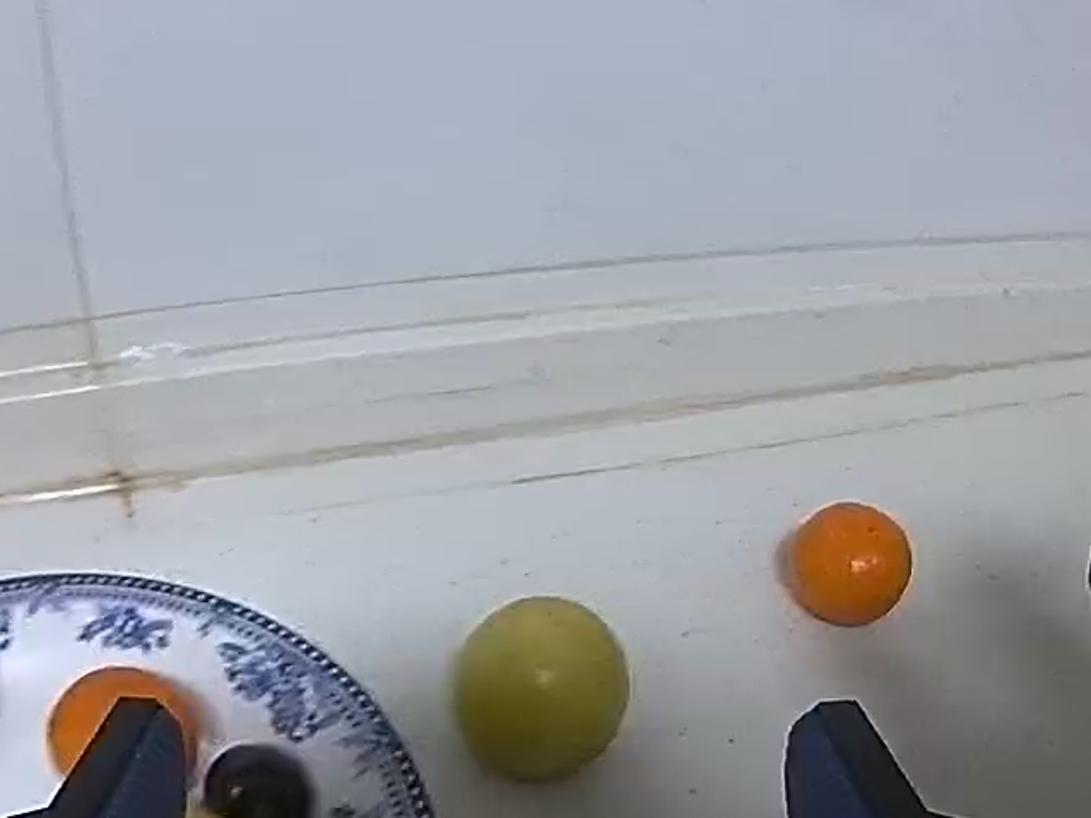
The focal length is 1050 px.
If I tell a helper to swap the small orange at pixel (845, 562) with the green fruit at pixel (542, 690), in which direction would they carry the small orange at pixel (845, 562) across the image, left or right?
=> Left
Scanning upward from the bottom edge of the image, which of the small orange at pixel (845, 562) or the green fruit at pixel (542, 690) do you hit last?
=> The small orange
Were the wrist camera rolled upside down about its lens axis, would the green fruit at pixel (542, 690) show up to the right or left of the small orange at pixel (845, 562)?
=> Right
